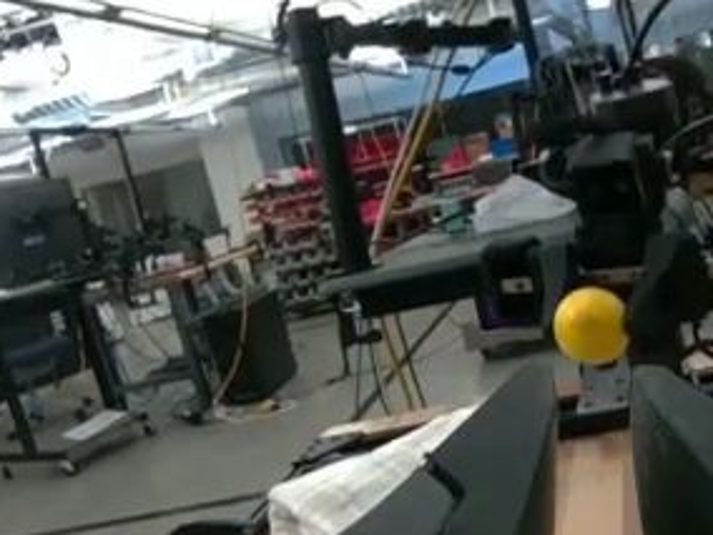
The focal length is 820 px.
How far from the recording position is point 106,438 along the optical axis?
162.10 inches

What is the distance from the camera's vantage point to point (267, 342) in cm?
427.4

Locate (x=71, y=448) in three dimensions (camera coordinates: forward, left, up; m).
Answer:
(4.045, 1.265, -0.826)

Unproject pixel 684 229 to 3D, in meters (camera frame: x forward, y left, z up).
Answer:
(0.462, -0.196, 0.023)

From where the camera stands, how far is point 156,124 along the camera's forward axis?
5450 mm

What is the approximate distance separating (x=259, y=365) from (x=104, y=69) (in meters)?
2.257

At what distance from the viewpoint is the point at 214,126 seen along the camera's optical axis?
17.818ft

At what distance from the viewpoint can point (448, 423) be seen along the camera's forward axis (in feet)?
2.294

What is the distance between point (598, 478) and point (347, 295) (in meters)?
0.593

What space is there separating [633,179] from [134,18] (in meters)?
4.971

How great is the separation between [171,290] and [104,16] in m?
1.730

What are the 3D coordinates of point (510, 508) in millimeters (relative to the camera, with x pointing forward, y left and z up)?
(66, -13, -20)

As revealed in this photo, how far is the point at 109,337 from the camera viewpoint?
4.454m

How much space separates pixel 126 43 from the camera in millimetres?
5206

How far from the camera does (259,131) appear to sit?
537.7cm

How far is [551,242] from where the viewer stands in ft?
1.655

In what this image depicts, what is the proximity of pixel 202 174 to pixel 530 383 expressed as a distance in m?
5.484

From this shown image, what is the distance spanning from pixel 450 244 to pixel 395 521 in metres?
1.199
